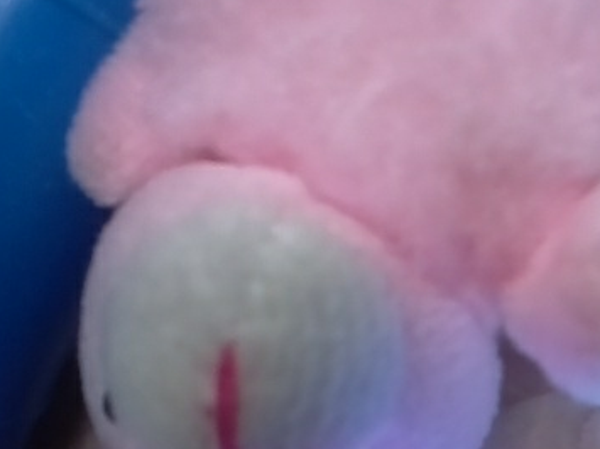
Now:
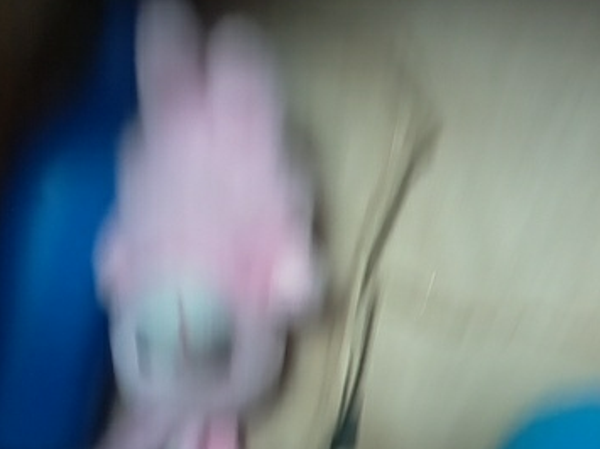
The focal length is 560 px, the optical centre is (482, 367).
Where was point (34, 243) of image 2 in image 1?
out of view
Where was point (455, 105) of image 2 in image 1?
out of view
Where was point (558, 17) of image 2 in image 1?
out of view
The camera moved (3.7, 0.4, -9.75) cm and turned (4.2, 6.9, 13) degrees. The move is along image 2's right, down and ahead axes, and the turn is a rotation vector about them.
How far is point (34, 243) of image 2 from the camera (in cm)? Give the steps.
Same point in image 1: out of view, so can't triangulate
Depth ≈ 11.4 cm
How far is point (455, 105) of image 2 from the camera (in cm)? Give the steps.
Same point in image 1: out of view, so can't triangulate
Depth ≈ 14.2 cm
